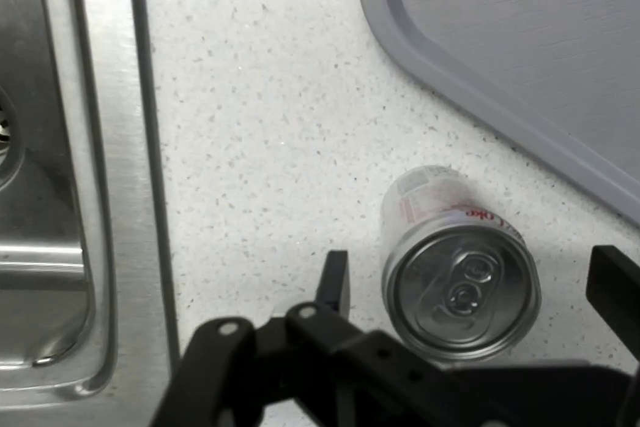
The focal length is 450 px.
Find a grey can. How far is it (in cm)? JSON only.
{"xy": [458, 273], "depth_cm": 15.6}
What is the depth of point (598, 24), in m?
0.23
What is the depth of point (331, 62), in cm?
23.2
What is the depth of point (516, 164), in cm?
25.0
